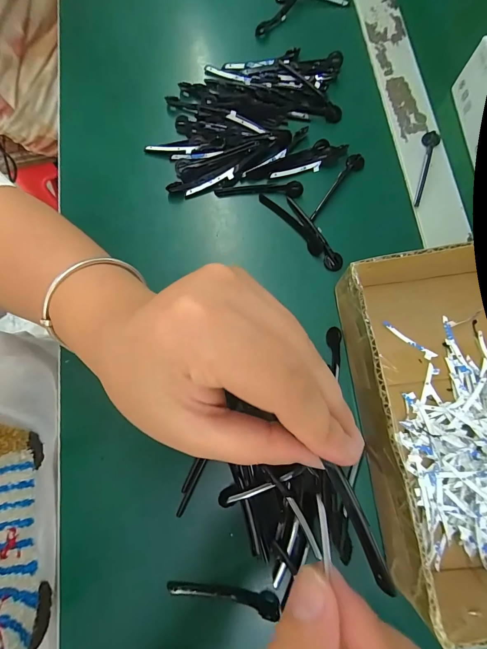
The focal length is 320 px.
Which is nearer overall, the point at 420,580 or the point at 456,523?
the point at 420,580

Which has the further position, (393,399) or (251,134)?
(251,134)

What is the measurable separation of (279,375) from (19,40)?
68.5cm

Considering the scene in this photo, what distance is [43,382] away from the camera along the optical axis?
0.24 metres

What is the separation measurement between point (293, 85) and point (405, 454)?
0.32 m

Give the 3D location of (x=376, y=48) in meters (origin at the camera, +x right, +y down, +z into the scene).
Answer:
(0.127, -0.264, 0.305)

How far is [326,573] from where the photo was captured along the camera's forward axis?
0.10m

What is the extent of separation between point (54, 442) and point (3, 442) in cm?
5.3

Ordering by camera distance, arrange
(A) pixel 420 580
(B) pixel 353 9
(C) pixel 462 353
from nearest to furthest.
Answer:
(A) pixel 420 580
(C) pixel 462 353
(B) pixel 353 9

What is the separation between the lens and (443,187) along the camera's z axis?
0.27 metres

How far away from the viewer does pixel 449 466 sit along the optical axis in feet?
0.67

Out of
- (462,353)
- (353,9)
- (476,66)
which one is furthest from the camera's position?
(353,9)

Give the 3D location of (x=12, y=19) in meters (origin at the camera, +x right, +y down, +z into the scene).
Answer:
(-0.336, -0.444, 0.465)

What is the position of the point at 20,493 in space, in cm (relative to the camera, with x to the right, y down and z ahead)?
(-13.8, 10.4, 19.8)

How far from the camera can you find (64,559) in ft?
0.84

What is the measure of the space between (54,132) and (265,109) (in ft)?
1.62

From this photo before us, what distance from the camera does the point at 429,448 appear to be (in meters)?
0.21

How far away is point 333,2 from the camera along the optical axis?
0.31 meters

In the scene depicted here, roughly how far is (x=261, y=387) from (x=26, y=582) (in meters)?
0.20

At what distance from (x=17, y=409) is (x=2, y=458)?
3.0 centimetres

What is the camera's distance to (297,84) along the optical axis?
0.29 meters

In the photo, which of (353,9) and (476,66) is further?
(353,9)

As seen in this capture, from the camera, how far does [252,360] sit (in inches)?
3.91
